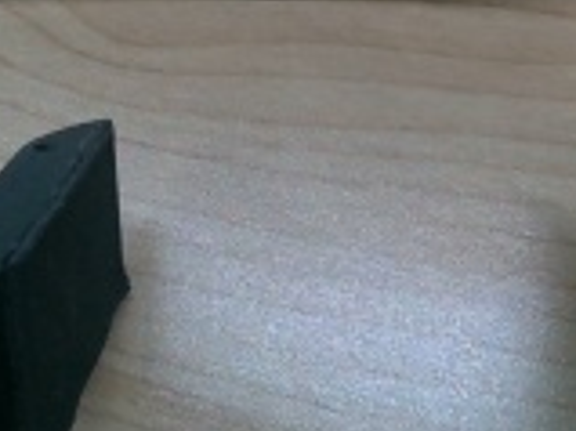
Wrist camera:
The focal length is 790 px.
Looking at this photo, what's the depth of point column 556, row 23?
Roughly 4.9 inches.

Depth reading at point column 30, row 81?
Roughly 4.7 inches.

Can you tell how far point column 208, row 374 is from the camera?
Roughly 4.0 inches.

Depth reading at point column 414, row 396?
Roughly 4.0 inches.

